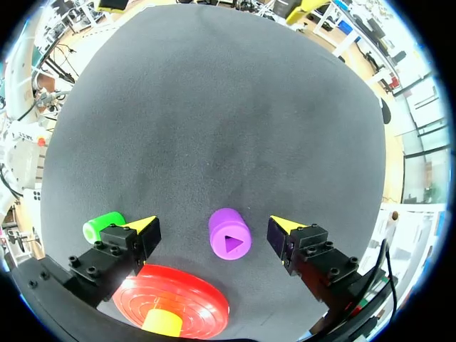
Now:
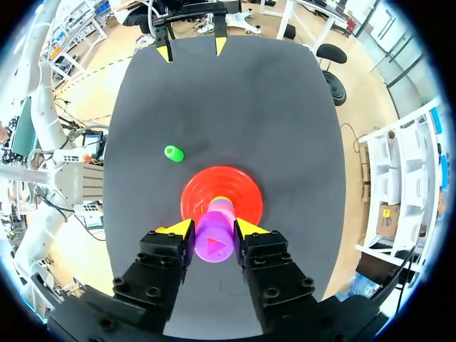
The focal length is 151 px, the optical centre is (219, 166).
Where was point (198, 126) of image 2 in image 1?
[161, 184]
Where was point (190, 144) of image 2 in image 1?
[138, 213]
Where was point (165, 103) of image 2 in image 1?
[126, 103]
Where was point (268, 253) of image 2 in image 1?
on the gripper
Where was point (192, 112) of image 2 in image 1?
[160, 144]
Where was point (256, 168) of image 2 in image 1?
[239, 290]
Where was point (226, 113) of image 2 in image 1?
[229, 178]
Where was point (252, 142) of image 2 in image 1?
[254, 255]
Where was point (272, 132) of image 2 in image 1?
hidden
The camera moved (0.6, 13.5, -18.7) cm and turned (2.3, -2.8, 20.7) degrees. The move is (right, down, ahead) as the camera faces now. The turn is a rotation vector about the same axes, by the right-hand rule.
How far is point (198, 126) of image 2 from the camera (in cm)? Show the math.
Match in image 1: (161, 184)
Lens distortion: small
With the camera's turn undone = (161, 184) rotated by (-2.3, 2.8, -20.7) degrees = (180, 208)
Shift in y = 208 - 126 = 82 px
Pixels from centre = 208 - 166 = 42 px
Depth = (focal length * move down - pixels from centre * move ahead) / shift = (151 * 13.5 - 42 * (-18.7)) / 82 = (2038.5 - (-785.4)) / 82 = 2823.9 / 82 = 34.4 cm
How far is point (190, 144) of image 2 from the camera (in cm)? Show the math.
Match in image 1: (138, 213)
Lens distortion: too large to triangulate
Depth by eye ≈ 33.3 cm
